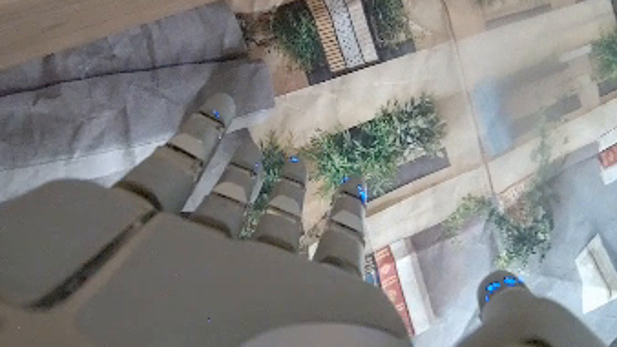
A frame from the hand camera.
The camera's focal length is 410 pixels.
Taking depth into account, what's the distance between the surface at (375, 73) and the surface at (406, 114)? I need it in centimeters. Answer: Roughly 8.4cm.
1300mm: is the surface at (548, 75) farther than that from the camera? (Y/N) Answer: N
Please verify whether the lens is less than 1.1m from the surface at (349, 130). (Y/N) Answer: Y
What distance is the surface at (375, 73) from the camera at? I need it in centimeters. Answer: Maybe 65.1cm.
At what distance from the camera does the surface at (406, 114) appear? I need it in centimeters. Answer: 67.8cm or so.
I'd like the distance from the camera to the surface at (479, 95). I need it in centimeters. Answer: 72.4cm, roughly.
